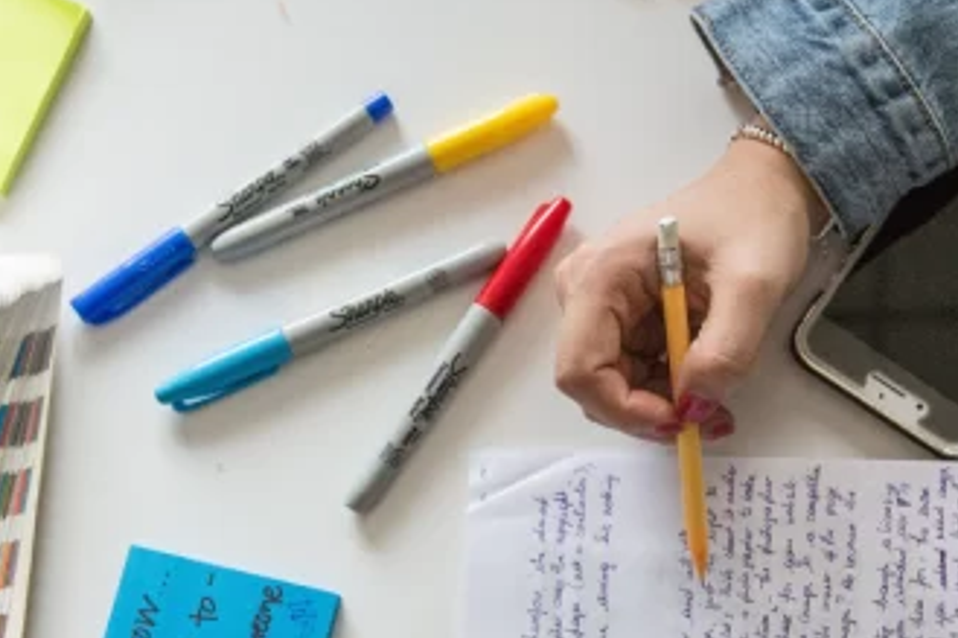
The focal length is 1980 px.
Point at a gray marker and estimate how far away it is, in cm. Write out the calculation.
Position in the image: (388, 179)
Opposite edges: (214, 254), (557, 103)
Apparent span = sqrt((557 - 214)**2 + (254 - 103)**2) = 375 px
Actual span ~ 14.0 cm
Depth = focal length * actual span / apparent span = 1980 * 14.0 / 375 = 73.9 cm
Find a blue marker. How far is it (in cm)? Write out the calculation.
Position in the image: (318, 330)
Opposite edges: (158, 400), (505, 249)
Apparent span = sqrt((505 - 158)**2 + (400 - 249)**2) = 378 px
Actual span ~ 13.9 cm
Depth = focal length * actual span / apparent span = 1980 * 13.9 / 378 = 72.8 cm
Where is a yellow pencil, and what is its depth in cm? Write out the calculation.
Position in the image: (688, 432)
Opposite edges: (665, 219), (700, 581)
Apparent span = sqrt((700 - 665)**2 + (581 - 219)**2) = 364 px
Actual span ~ 12.7 cm
Depth = focal length * actual span / apparent span = 1980 * 12.7 / 364 = 69.1 cm
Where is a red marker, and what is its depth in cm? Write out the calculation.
Position in the image: (467, 345)
Opposite edges: (356, 511), (563, 199)
Apparent span = sqrt((563 - 356)**2 + (511 - 199)**2) = 374 px
Actual span ~ 13.7 cm
Depth = focal length * actual span / apparent span = 1980 * 13.7 / 374 = 72.5 cm
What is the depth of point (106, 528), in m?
0.730
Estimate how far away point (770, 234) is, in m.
0.698
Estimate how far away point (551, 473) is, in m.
0.715
